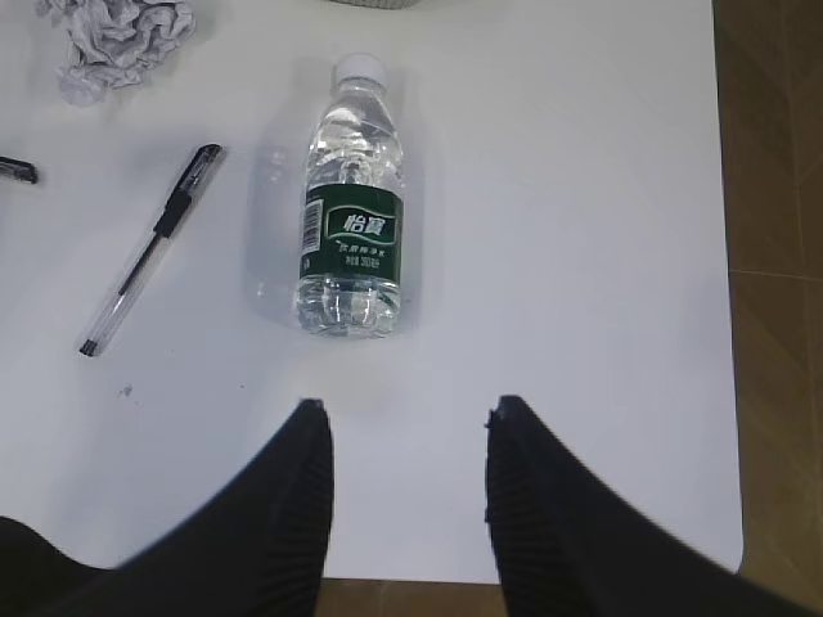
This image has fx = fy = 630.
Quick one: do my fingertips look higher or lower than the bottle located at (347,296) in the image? lower
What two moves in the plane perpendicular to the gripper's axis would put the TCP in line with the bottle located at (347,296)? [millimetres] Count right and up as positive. (-30, -78)
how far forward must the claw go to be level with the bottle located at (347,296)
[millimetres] 219
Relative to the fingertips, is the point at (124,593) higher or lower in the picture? lower
